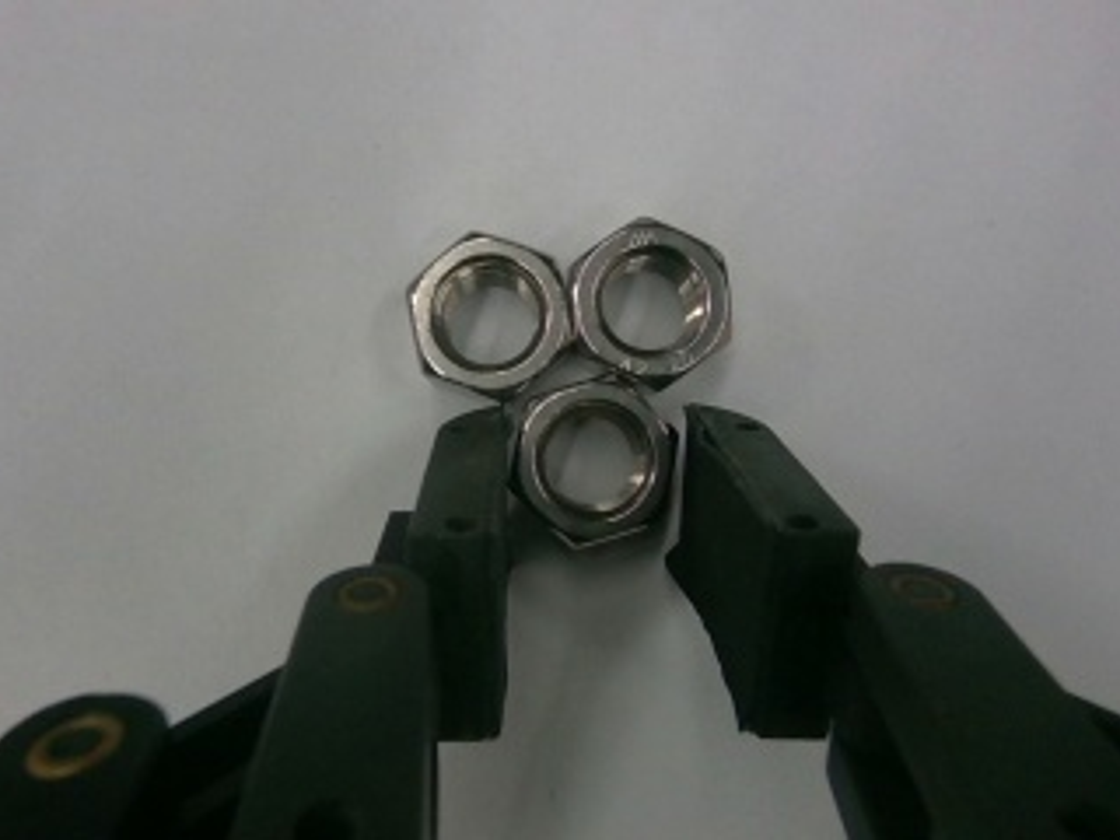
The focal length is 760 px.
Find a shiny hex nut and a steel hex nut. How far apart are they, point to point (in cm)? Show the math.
Shiny hex nut: at (488, 264), depth: about 10.6 cm
Steel hex nut: at (589, 523), depth: about 9.1 cm
Offset across the image: about 3.6 cm
Depth offset = 10.6 - 9.1 = 1.5 cm
Total distance = sqrt(offset across the image^2 + depth offset^2) = sqrt(3.6^2 + 1.5^2) = 3.9 cm
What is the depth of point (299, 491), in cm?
11.3
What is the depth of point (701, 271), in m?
0.10
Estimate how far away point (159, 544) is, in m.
0.11
